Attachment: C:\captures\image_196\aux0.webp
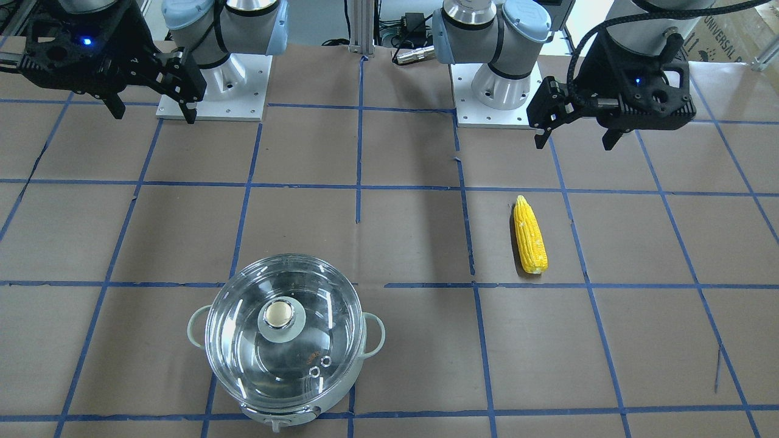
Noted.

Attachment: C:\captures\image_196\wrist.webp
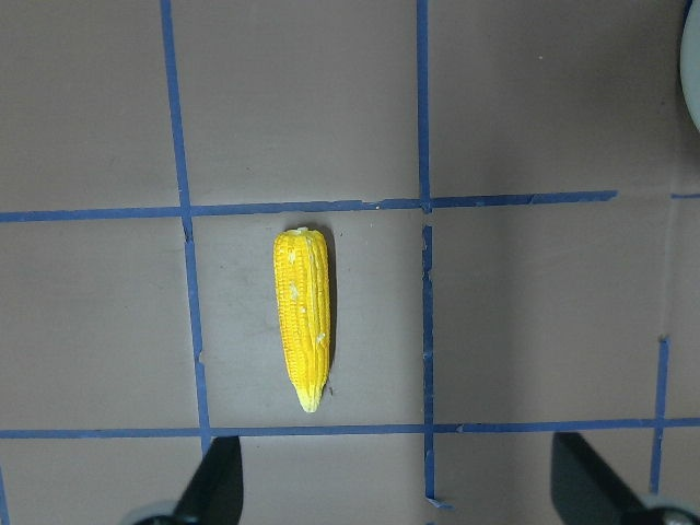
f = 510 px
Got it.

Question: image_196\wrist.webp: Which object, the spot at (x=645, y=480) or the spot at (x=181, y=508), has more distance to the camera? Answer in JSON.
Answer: {"value": "spot at (x=645, y=480)"}

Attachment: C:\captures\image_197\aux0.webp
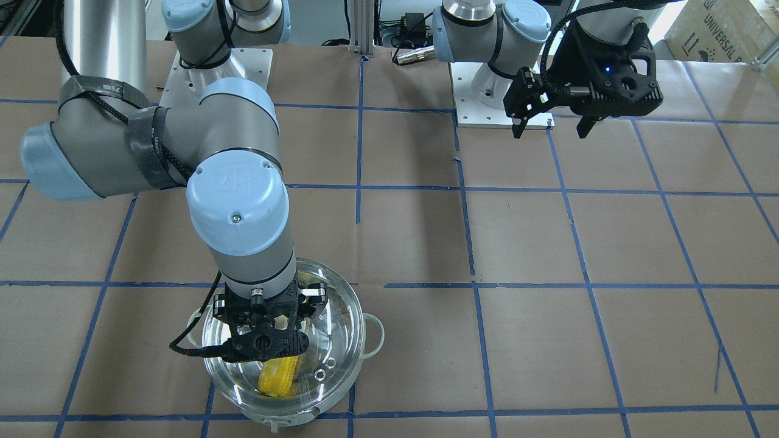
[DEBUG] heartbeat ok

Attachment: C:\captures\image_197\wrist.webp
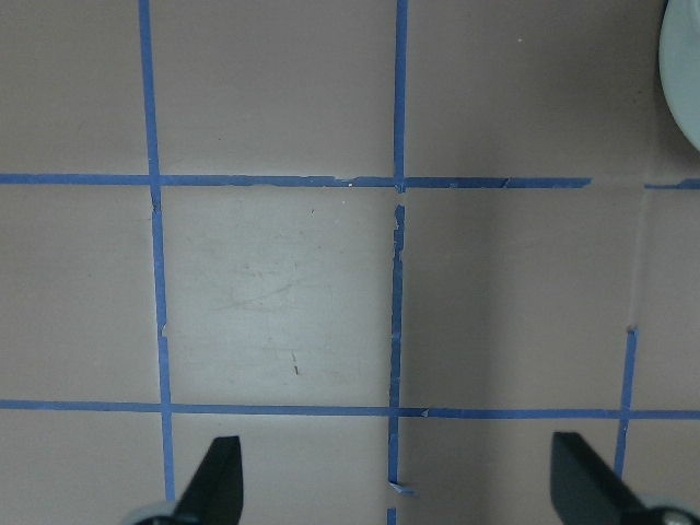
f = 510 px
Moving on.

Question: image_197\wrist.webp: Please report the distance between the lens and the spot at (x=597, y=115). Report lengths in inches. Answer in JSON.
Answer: {"value_in": 18.8}

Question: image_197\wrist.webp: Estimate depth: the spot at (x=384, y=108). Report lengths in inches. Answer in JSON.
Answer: {"value_in": 18.9}

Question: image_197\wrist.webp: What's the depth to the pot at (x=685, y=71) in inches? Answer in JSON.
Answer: {"value_in": 17.5}

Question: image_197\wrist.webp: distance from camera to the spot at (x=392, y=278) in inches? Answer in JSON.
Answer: {"value_in": 20.0}

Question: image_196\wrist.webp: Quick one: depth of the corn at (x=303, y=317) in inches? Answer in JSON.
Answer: {"value_in": 18.6}

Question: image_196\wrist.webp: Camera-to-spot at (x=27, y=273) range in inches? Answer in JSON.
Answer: {"value_in": 20.6}

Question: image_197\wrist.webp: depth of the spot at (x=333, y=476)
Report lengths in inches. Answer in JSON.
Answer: {"value_in": 21.4}

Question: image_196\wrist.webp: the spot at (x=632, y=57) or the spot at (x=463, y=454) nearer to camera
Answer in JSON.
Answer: {"value": "spot at (x=632, y=57)"}

